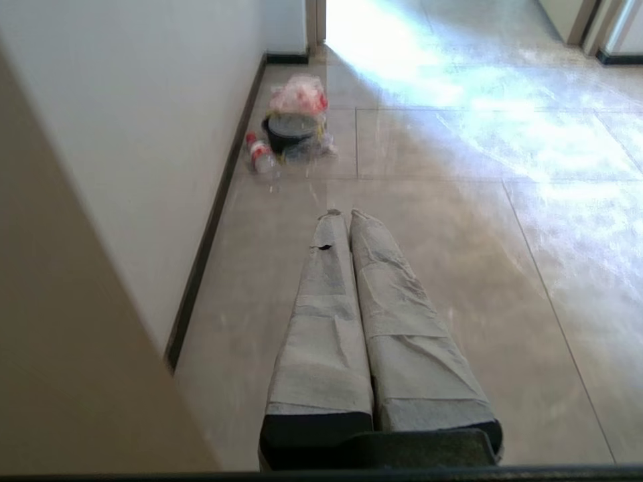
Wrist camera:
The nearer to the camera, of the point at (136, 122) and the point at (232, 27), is the point at (136, 122).
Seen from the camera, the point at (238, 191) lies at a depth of 122 centimetres.
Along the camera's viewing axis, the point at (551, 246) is 106 centimetres out.
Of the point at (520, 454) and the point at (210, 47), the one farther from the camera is the point at (210, 47).
